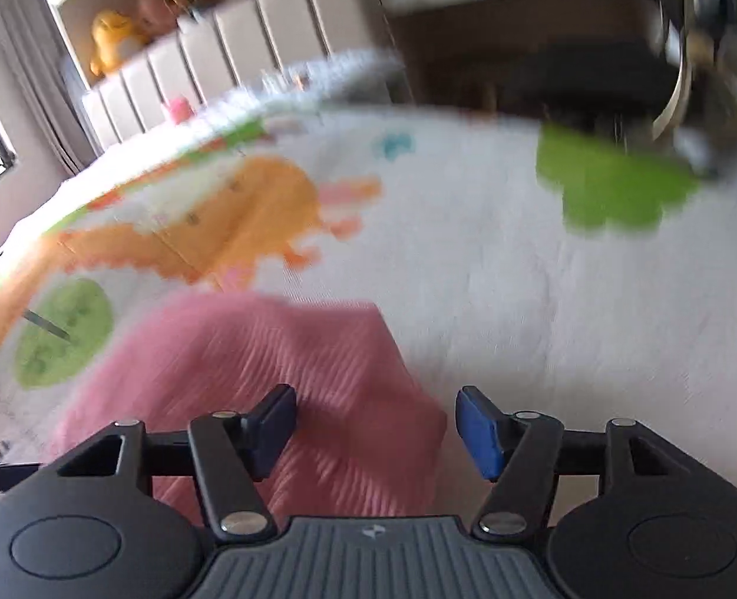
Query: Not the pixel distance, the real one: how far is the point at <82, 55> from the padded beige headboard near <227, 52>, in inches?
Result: Estimated: 39.4 in.
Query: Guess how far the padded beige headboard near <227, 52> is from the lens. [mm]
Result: Roughly 1310 mm.
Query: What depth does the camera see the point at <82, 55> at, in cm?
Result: Around 157.2 cm.
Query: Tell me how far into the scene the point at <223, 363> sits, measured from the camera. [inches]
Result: It's about 5.7 in away.
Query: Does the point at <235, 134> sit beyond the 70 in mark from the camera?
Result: no
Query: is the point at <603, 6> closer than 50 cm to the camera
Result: no
